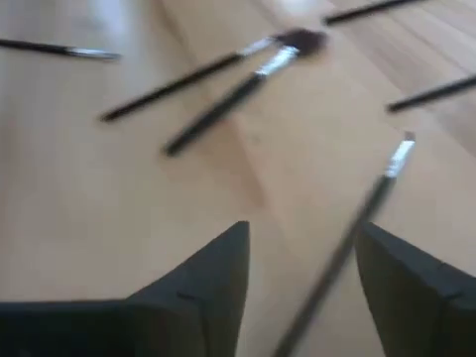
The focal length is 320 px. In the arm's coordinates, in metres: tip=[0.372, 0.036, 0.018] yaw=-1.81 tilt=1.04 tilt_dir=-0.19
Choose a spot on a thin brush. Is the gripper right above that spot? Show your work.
Thin brush: pixel (309, 310)
Going straight down, the gripper lands at: (306, 275)
Gap right in the image ≈ 0.001 m
Gap up in the image ≈ -0.015 m
Image right, in the arm's axes = (cos(yaw), sin(yaw)) = (cos(-1.81), sin(-1.81)) = (-0.237, -0.972)
Image up, in the arm's axes = (-sin(yaw), cos(yaw)) = (0.972, -0.237)
Move = gap right * image right + gap up * image up = 0.001 * (-0.237, -0.972) + (-0.015) * (0.972, -0.237) = (-0.015, 0.003) m
New position = tip + move = (0.372, 0.036) + (-0.015, 0.003) = (0.357, 0.039) m
Length of the move = sqrt((-0.015)^2 + 0.003^2) = 0.015 m
Lined up (within 0.02 m)? 0.015 < 0.02, so yes
